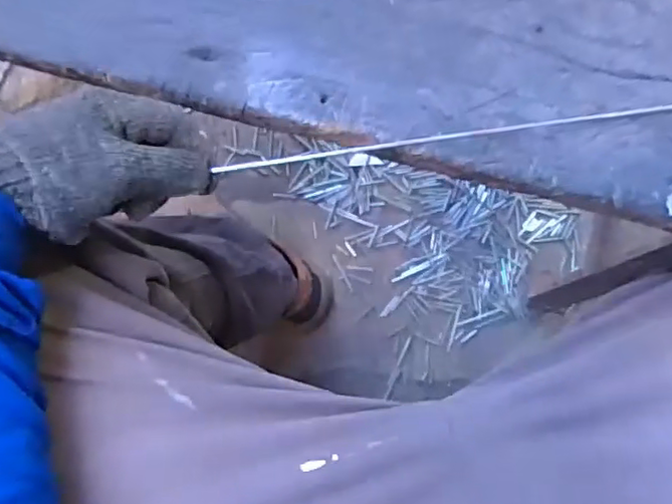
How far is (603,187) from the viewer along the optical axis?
40.7cm

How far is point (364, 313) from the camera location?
2.642 ft

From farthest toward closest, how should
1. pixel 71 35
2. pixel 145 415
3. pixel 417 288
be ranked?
pixel 417 288
pixel 71 35
pixel 145 415

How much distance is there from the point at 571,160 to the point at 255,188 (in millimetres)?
478

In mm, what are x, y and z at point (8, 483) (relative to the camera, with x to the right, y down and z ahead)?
(-142, 98, 277)

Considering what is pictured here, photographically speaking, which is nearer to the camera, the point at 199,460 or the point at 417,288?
the point at 199,460

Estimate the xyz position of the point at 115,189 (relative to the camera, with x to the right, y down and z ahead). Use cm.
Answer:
(-11.7, -3.4, 32.6)

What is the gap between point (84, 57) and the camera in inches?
15.73

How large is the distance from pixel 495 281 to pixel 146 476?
567 millimetres

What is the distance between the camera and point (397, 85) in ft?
1.335

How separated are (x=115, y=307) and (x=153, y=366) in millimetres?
42

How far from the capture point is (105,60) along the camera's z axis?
40.1cm

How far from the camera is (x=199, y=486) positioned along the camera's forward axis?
351 mm

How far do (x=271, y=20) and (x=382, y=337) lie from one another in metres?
0.491

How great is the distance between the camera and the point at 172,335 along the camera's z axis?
38.3 centimetres

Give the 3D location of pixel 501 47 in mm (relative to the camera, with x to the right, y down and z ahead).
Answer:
(110, -137, 412)

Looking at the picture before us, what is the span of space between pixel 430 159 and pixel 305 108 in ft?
0.287

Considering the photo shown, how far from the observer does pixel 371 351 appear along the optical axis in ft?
2.661

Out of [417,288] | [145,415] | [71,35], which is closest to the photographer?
[145,415]

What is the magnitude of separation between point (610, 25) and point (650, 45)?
1.12 inches

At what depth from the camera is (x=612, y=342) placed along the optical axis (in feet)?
1.436

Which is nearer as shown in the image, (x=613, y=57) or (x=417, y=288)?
(x=613, y=57)

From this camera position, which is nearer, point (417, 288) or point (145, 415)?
point (145, 415)
